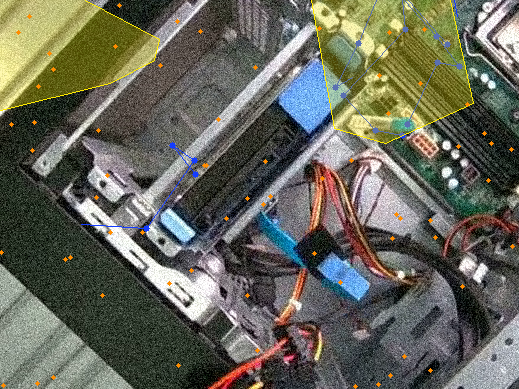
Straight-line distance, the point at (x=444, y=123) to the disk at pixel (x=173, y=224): 23.0 centimetres.
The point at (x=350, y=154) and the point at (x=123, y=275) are 21.6 centimetres apart.
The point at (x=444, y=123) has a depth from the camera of 34.1 centimetres.
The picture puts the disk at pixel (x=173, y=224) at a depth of 20.1 centimetres.
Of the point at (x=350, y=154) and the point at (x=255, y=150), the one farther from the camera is the point at (x=350, y=154).
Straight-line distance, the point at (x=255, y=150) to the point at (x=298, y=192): 15.3 centimetres.
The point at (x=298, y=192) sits 35.8 centimetres from the camera.
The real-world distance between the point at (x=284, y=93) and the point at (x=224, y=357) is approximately 11.6 centimetres.
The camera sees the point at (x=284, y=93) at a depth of 20.4 centimetres.
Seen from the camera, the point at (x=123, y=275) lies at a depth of 19.1 centimetres.
